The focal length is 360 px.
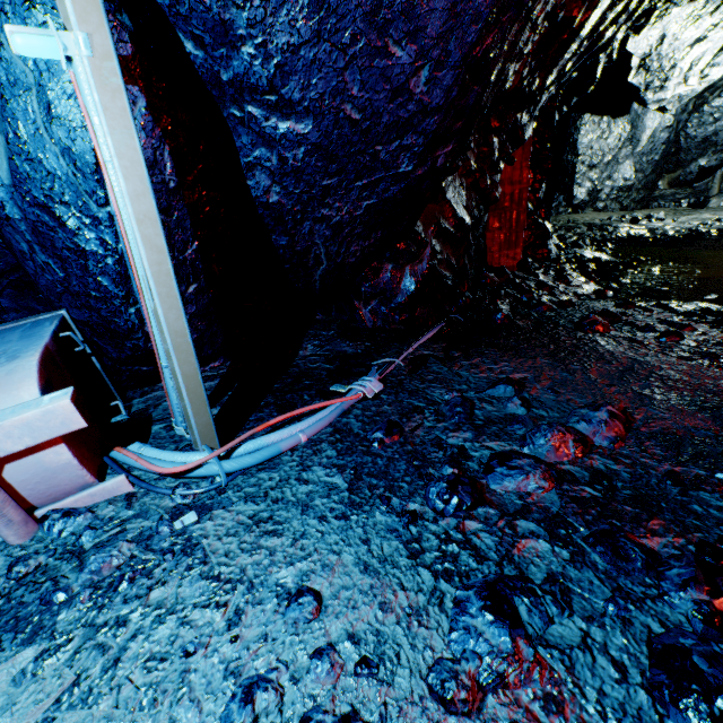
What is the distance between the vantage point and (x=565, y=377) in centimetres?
274

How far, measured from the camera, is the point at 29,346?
2.02 m

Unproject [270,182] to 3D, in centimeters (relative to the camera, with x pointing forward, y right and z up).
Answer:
(242, -61, 120)

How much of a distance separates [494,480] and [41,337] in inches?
105

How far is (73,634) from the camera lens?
4.32 ft

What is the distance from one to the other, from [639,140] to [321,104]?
1388cm

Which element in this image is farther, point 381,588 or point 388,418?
point 388,418

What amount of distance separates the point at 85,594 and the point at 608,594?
1973mm

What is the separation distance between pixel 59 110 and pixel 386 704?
9.11 feet

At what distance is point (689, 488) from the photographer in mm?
1673

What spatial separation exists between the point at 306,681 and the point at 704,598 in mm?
1306

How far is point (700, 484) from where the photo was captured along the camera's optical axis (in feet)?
5.54

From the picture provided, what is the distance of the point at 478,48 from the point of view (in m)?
1.86

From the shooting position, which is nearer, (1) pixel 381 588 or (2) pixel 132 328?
(1) pixel 381 588

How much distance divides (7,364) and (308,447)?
162cm

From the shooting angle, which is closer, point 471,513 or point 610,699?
point 610,699

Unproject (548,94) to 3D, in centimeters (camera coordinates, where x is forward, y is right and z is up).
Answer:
(422, 218, 312)

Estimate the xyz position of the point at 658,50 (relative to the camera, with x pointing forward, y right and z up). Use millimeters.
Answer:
(6809, 5585, 5862)

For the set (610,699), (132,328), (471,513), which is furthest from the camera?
(132,328)

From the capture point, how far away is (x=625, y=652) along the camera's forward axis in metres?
1.12

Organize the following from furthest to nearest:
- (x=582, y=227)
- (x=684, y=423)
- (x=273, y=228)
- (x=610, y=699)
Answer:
(x=582, y=227), (x=273, y=228), (x=684, y=423), (x=610, y=699)

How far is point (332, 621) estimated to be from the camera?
1266 mm

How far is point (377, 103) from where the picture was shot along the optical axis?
2.04 metres
